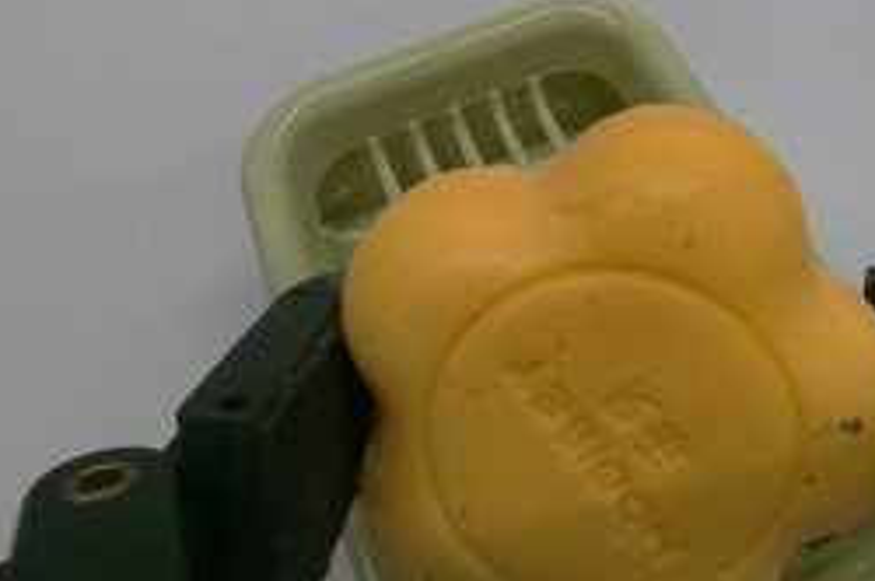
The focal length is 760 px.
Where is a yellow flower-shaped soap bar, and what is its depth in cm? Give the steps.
Pixel: (642, 379)
Edges: (378, 548), (812, 259)
Size in pixels = sqrt((812 - 378)**2 + (548 - 259)**2) = 521 px
Physical size ~ 5.3 cm
Distance from the camera = focal length * physical size / size in pixels = 760 * 5.3 / 521 = 7.7 cm
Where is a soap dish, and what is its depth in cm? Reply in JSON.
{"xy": [488, 96], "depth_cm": 15.6}
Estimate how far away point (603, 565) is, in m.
0.073
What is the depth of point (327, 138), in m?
0.148
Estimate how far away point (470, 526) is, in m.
0.074
